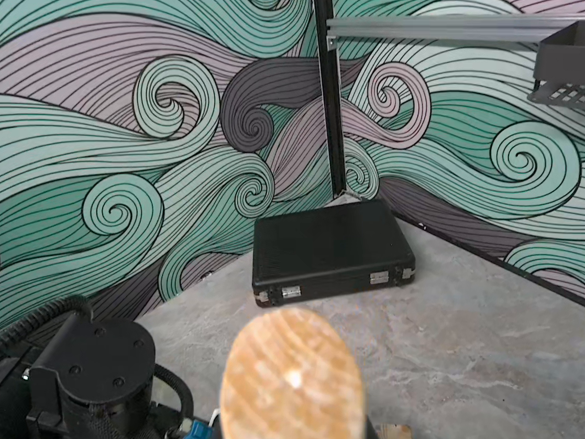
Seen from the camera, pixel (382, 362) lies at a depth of 0.55m.
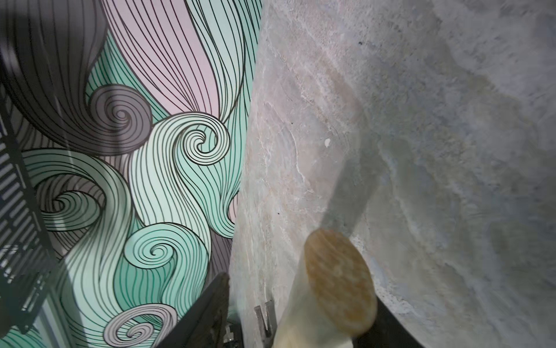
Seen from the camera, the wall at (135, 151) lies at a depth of 0.40m.
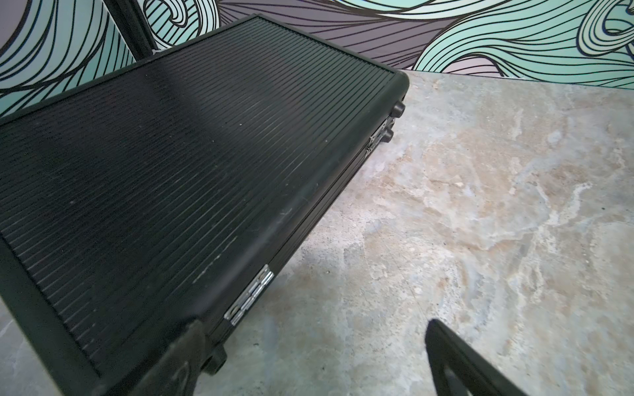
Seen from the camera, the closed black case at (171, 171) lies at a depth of 0.15m.
